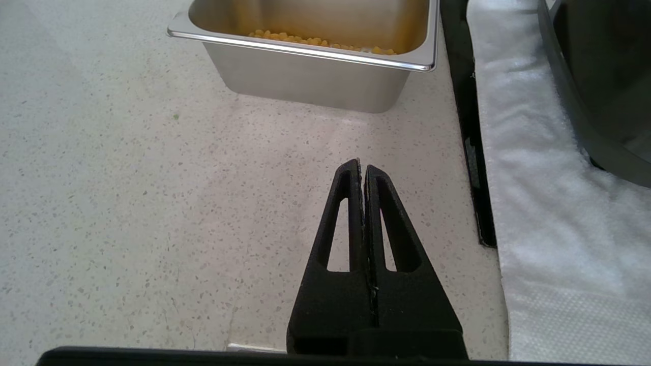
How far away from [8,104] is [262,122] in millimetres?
292

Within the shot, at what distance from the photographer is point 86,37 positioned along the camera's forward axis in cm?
42.9

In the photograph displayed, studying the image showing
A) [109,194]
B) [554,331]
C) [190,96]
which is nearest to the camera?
[554,331]

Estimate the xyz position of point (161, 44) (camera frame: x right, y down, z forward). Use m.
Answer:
(-0.213, -0.187, 0.421)

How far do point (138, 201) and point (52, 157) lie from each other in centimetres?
11.6

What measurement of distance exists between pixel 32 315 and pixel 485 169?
403mm

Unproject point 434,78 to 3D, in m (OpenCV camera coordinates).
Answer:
(0.128, -0.132, 0.391)

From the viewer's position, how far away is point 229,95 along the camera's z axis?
374 mm

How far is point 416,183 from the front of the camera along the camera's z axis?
31.1 centimetres

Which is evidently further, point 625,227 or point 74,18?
point 74,18

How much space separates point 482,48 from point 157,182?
40.4cm

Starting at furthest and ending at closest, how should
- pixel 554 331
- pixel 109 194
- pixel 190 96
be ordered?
pixel 190 96 > pixel 109 194 > pixel 554 331

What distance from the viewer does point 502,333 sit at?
244 millimetres

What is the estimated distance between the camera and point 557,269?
264 millimetres

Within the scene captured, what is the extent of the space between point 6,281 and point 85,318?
8.1 centimetres

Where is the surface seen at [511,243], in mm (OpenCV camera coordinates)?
(156, 46, 276)

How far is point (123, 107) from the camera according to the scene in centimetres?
36.3

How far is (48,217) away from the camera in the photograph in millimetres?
293

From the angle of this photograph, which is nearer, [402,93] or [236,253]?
[236,253]

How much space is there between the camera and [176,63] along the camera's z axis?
1.321 ft

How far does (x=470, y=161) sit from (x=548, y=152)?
0.08 meters

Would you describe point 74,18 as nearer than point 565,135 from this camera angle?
No

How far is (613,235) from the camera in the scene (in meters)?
0.28
